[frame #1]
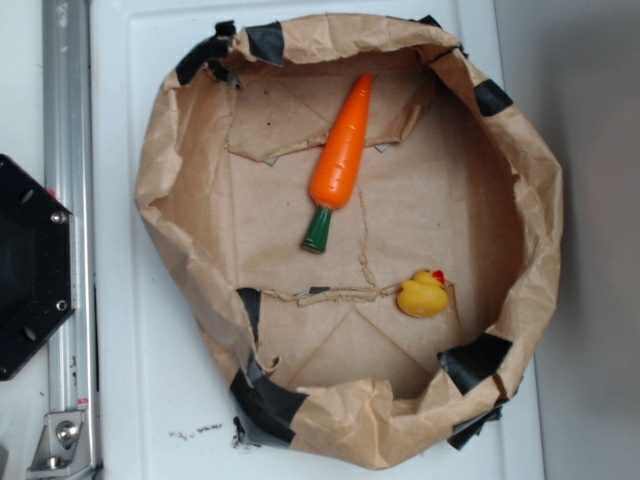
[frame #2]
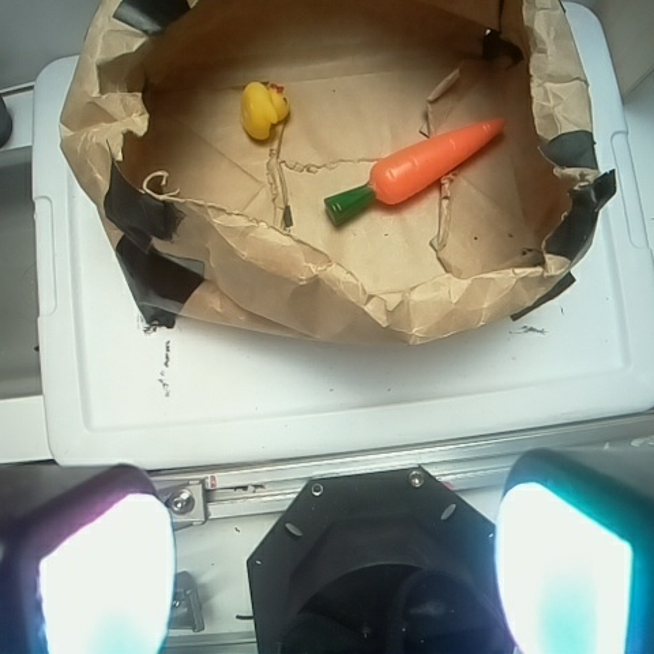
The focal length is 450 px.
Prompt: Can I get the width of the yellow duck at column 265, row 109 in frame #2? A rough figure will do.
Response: The yellow duck at column 265, row 109 in frame #2 measures 30 millimeters across.

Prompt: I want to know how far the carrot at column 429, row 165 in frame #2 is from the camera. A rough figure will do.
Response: The z-distance from the camera to the carrot at column 429, row 165 in frame #2 is 275 millimeters.

